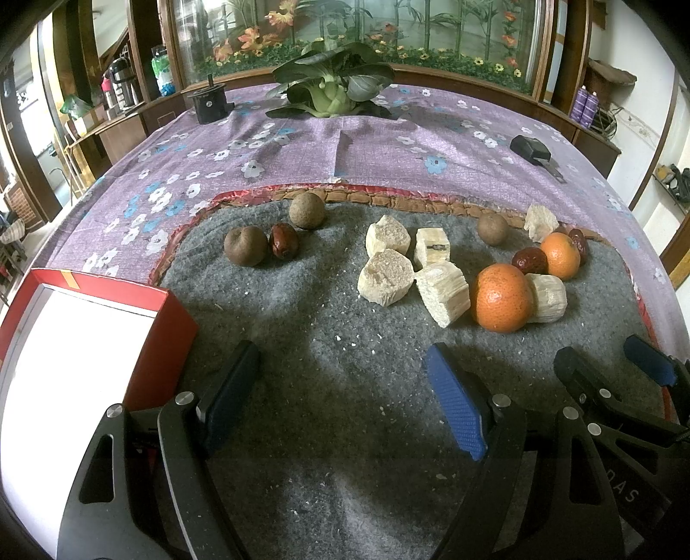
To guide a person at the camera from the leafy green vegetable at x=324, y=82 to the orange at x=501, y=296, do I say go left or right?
Right.
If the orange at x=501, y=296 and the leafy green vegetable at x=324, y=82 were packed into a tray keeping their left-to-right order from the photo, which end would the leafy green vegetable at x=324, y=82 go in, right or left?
Left.
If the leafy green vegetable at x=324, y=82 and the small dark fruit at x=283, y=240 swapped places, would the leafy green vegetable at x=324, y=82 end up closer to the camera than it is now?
Yes.
